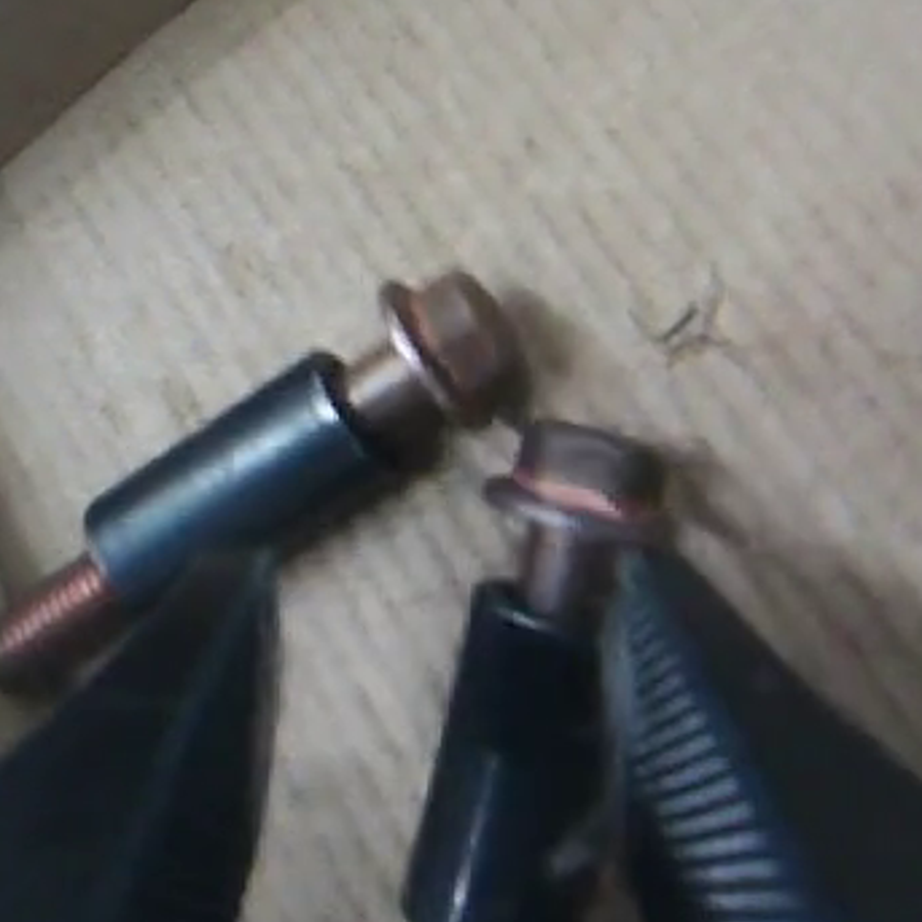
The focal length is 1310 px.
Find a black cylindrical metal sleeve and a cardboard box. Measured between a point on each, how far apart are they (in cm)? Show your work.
Black cylindrical metal sleeve: pixel (278, 466), depth ≈ 14.8 cm
Cardboard box: pixel (829, 41), depth ≈ 15.4 cm
Difference across the image ≈ 8.0 cm
Depth difference = 15.4 - 14.8 = 0.6 cm
Total distance = √(difference across the image² + depth difference²) = √(8.0² + 0.6²) = 8.0 cm
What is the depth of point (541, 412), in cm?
15.6
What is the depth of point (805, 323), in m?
0.15
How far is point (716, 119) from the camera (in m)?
0.16
